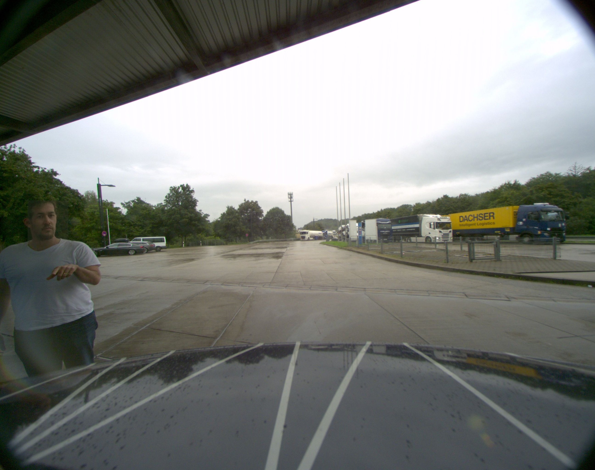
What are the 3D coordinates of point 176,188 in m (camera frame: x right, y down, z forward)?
(-24.65, -9.80, 42.32)

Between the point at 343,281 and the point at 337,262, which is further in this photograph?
the point at 337,262

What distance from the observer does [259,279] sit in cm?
813

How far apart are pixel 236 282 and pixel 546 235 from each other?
27.8 m

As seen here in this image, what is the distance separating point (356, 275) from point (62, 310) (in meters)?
8.00

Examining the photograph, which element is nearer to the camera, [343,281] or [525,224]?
[343,281]

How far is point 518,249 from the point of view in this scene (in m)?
8.72

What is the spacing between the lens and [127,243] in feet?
73.4

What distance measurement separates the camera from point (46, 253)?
4.98ft

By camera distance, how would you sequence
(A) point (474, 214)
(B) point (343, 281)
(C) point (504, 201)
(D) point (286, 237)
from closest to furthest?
(B) point (343, 281) < (A) point (474, 214) < (C) point (504, 201) < (D) point (286, 237)

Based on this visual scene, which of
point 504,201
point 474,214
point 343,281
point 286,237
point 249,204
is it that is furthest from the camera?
point 286,237

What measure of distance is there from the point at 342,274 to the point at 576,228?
143 feet

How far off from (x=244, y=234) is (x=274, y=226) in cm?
1097

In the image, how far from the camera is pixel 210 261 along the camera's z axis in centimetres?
1488

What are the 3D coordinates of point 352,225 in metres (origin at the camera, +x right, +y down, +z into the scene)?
(6.27, -1.33, 24.11)

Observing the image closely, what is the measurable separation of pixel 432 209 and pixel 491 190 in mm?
13616

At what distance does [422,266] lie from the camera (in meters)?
9.17

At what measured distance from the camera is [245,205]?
57332mm

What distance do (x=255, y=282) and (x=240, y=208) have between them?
53.9 metres

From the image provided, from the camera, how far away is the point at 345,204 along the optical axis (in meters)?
31.5

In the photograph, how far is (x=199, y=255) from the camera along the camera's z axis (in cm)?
1982

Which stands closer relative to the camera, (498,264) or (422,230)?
(498,264)

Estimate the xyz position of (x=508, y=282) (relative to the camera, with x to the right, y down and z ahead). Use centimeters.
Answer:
(644, 138, 641)
